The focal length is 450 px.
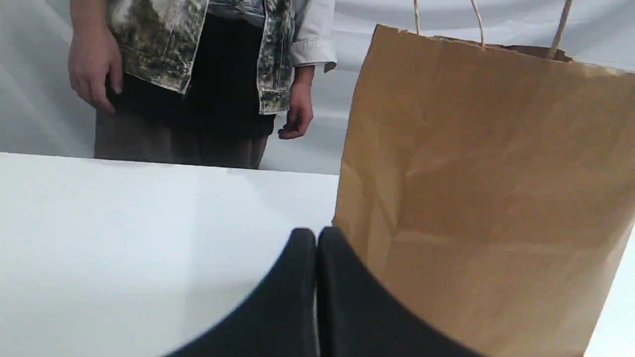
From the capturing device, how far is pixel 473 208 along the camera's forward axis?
30.9 centimetres

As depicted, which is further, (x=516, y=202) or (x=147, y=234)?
(x=147, y=234)

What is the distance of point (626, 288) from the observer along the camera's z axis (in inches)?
21.73

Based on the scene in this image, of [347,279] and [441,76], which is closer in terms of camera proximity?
[347,279]

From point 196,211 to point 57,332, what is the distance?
22.5cm

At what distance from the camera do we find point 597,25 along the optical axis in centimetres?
130.8

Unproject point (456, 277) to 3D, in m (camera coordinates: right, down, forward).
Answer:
(0.105, 0.091, 0.329)

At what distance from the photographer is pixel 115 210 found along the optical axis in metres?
0.541

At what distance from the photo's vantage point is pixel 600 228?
31.9 centimetres

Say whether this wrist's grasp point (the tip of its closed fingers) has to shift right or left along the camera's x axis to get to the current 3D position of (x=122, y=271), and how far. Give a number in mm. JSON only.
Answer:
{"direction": "left", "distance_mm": 187}

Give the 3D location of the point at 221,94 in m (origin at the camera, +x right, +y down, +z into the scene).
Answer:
(-0.174, -0.110, 0.858)

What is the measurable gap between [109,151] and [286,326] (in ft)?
3.023

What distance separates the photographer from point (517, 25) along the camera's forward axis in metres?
1.246

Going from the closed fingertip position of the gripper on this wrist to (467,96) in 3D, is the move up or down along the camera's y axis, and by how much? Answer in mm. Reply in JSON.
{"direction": "up", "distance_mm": 65}

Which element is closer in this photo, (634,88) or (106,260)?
(634,88)

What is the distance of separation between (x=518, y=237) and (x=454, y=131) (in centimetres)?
9.5

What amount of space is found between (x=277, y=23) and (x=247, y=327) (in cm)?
84.5

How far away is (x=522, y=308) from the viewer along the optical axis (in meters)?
0.341

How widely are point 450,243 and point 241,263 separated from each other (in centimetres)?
24.5

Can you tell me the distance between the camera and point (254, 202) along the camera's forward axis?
2.013ft

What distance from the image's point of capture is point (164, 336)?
14.73 inches

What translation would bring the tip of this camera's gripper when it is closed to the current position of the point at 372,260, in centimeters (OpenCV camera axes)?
(4.4, 5.3, 22.0)

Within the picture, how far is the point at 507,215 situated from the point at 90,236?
0.416m

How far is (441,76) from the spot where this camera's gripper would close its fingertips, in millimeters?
192

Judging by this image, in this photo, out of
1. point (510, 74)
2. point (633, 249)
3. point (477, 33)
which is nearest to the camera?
point (510, 74)

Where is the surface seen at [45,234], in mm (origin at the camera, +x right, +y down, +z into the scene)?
(-282, 87, 477)

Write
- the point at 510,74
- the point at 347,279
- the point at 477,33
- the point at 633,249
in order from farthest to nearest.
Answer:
the point at 477,33 → the point at 633,249 → the point at 510,74 → the point at 347,279
